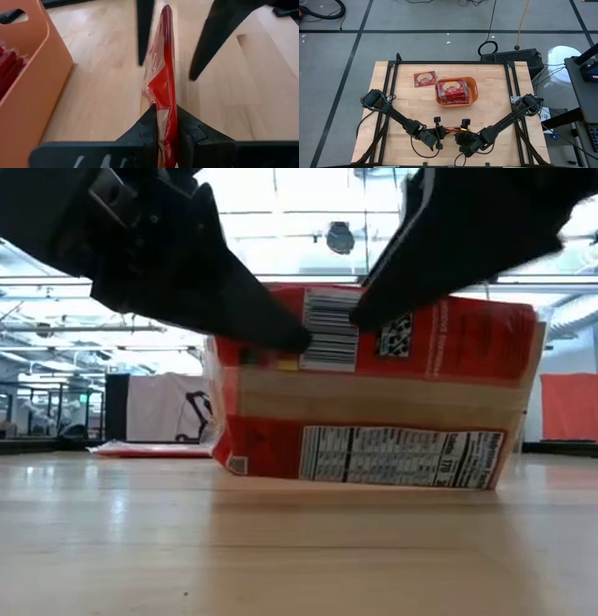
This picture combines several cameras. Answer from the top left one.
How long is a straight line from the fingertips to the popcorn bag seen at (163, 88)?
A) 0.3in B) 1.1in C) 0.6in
B) 1.1in
